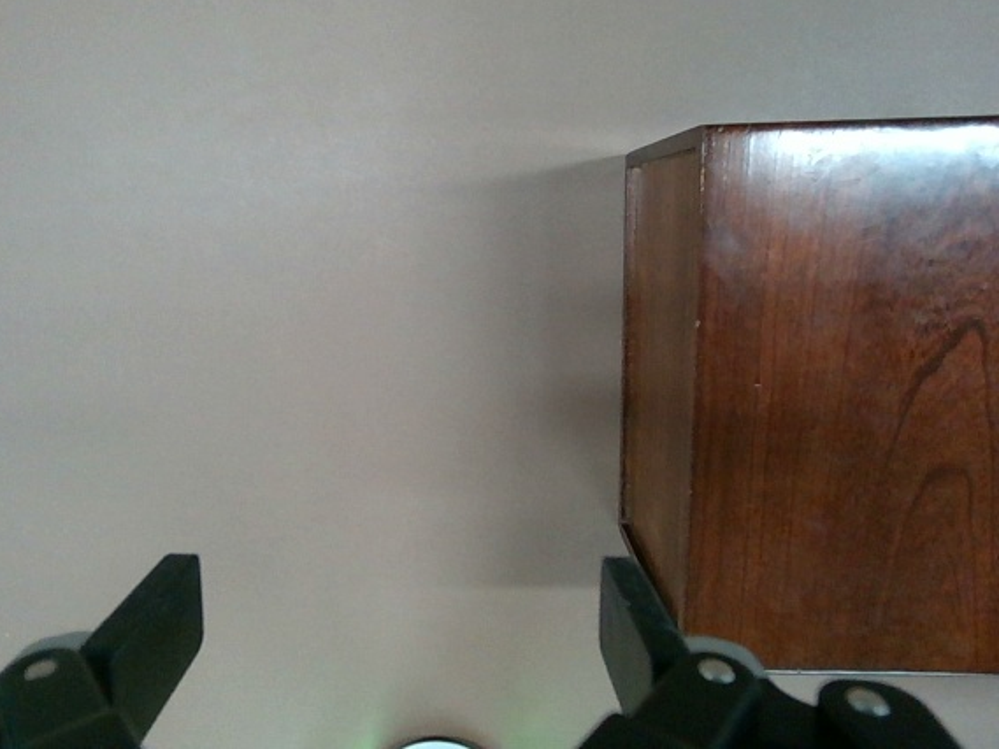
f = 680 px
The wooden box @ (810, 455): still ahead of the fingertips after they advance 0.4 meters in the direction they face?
No
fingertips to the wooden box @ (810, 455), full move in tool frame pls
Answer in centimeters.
Shift 23.2 centimeters to the right, 3.1 centimeters down and 24.2 centimeters forward.
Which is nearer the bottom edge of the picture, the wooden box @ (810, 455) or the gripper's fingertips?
The gripper's fingertips are nearer the bottom of the picture than the wooden box @ (810, 455).
